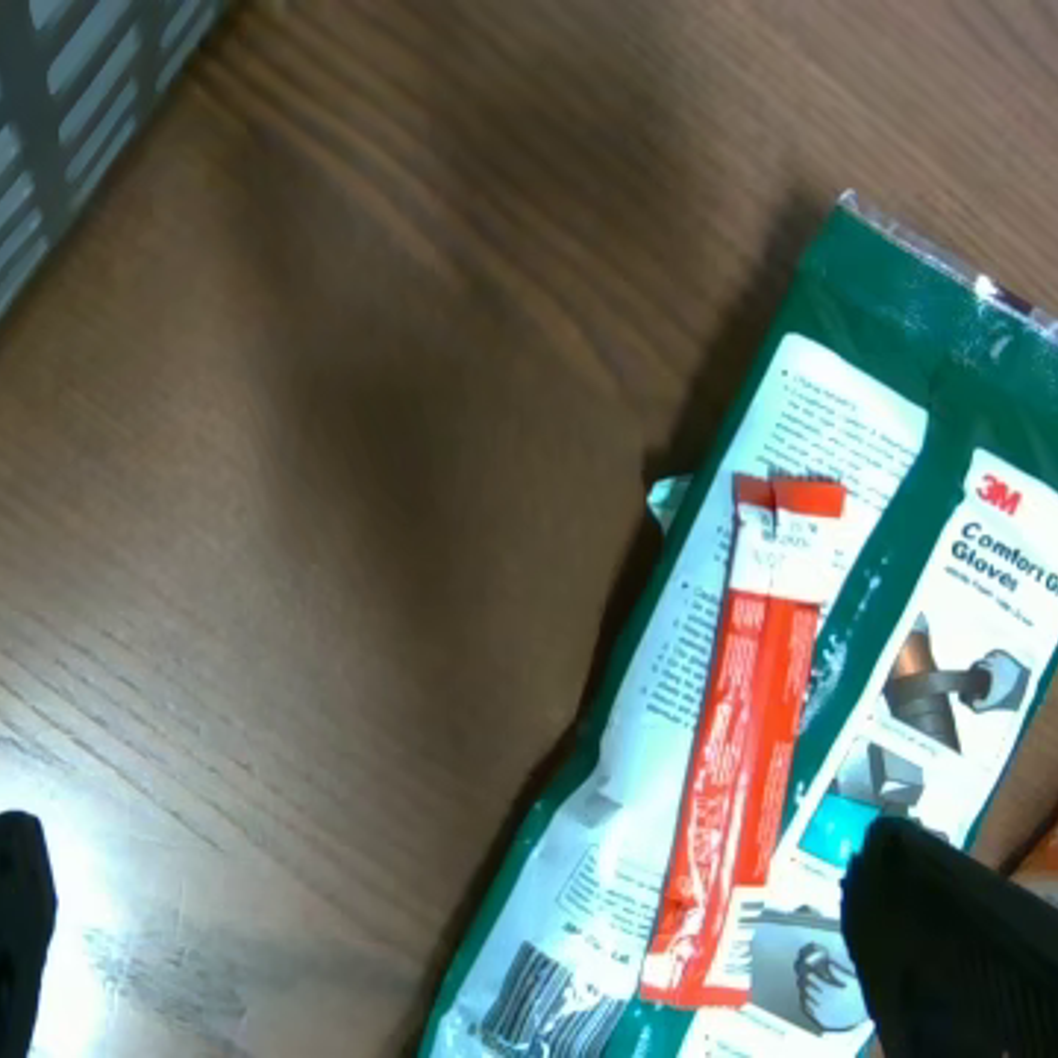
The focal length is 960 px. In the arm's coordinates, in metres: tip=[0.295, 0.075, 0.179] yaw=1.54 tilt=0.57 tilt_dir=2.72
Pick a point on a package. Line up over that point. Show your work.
Package: pixel (927, 398)
Spot straight below the gripper: (282, 688)
Gap right in the image ~ 0.178 m
Gap up in the image ~ 0.086 m
Image right, in the arm's axes = (cos(yaw), sin(yaw)) = (cos(1.54), sin(1.54)) = (0.031, 1.000)
Image up, in the arm's axes = (-sin(yaw), cos(yaw)) = (-1.000, 0.031)
Move = gap right * image right + gap up * image up = 0.178 * (0.031, 1.000) + 0.086 * (-1.000, 0.031) = (-0.080, 0.181) m
New position = tip + move = (0.295, 0.075) + (-0.080, 0.181) = (0.215, 0.256) m
Distance to move = sqrt((-0.080)**2 + 0.181**2) = 0.198 m
Lined up to begin with (within 0.02 m)? 0.198 >= 0.02, so no
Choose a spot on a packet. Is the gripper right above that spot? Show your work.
Packet: pixel (783, 556)
Spot straight below the gripper: (282, 688)
Gap right in the image ~ 0.134 m
Gap up in the image ~ 0.039 m
Image right, in the arm's axes = (cos(yaw), sin(yaw)) = (cos(1.54), sin(1.54)) = (0.031, 1.000)
Image up, in the arm's axes = (-sin(yaw), cos(yaw)) = (-1.000, 0.031)
Move = gap right * image right + gap up * image up = 0.134 * (0.031, 1.000) + 0.039 * (-1.000, 0.031) = (-0.035, 0.135) m
New position = tip + move = (0.295, 0.075) + (-0.035, 0.135) = (0.260, 0.210) m
Distance to move = sqrt((-0.035)**2 + 0.135**2) = 0.139 m
Lined up (within 0.02 m)? 0.139 >= 0.02, so no
